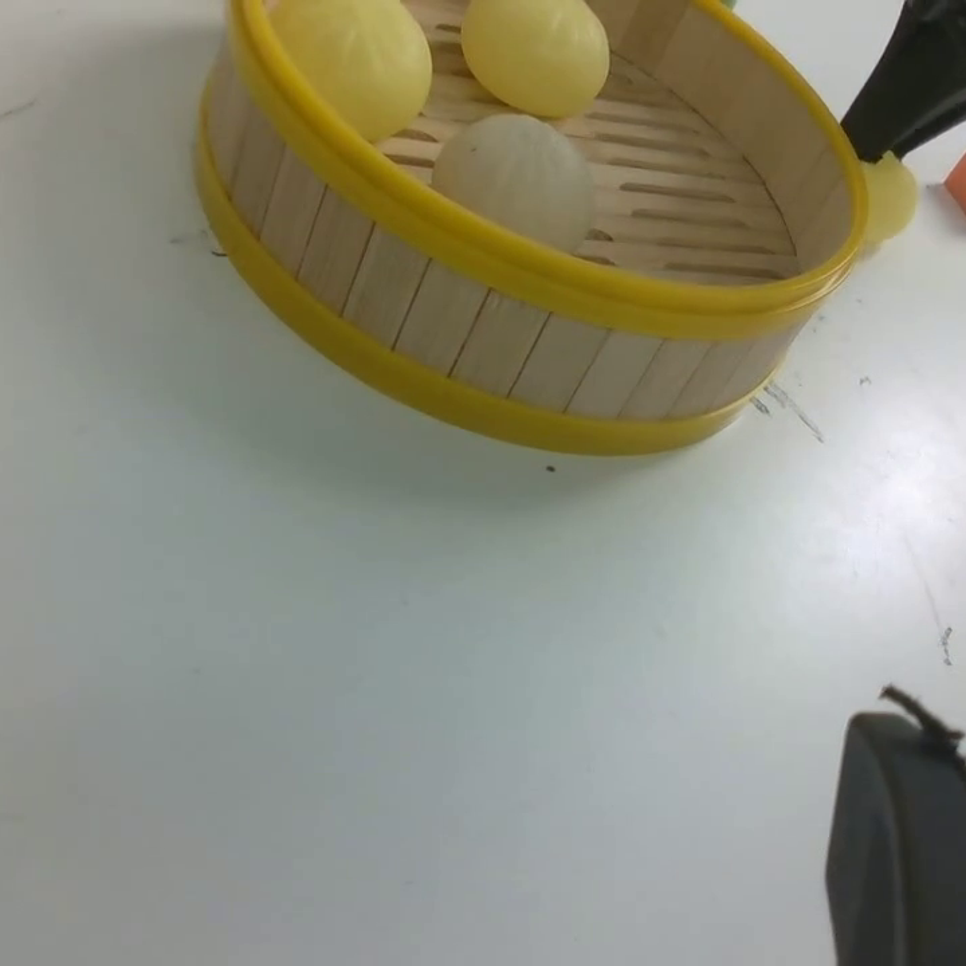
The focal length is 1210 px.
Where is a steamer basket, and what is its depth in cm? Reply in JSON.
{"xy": [601, 350], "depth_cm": 35.0}
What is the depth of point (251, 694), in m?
0.29
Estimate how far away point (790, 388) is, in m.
0.45
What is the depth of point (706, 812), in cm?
31.2
